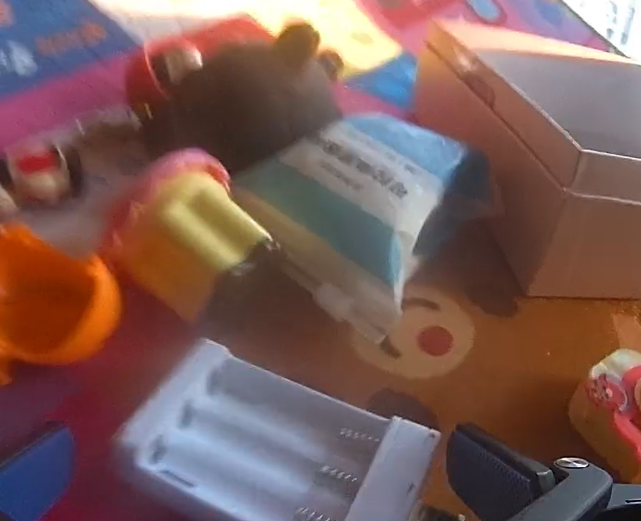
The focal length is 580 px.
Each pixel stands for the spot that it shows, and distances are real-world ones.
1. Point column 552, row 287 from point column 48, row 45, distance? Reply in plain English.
Looks like 327 mm.
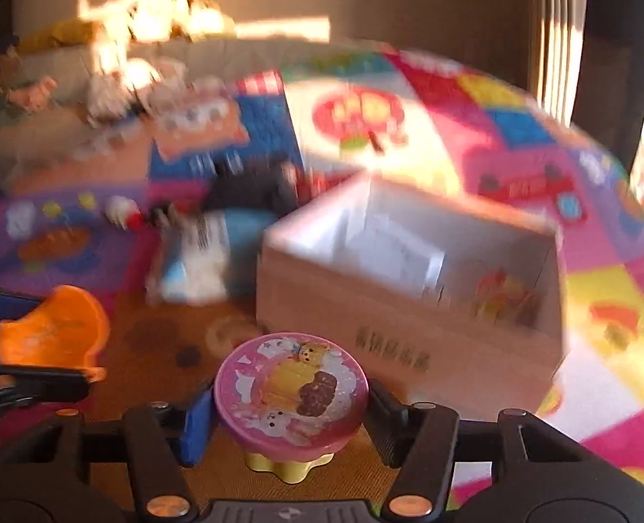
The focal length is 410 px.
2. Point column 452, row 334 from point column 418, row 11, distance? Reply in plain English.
Looks like 1388 mm.
